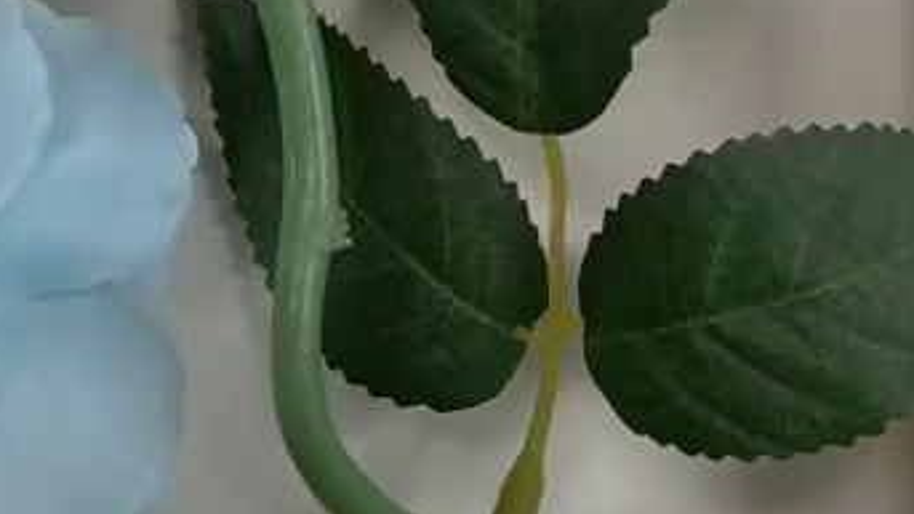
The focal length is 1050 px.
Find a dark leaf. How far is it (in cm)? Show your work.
Location: (782, 294)
Opposite edges: (796, 134), (807, 450)
Size in the image = sqrt((807 - 796)^2 + (450 - 134)^2) = 316 px
Real size: about 3.2 cm
Distance from the camera = focal length * real size / size in the image = 1050 * 3.2 / 316 = 10.6 cm
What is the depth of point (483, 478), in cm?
12.7
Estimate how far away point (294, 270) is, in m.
0.097
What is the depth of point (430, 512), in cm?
12.5
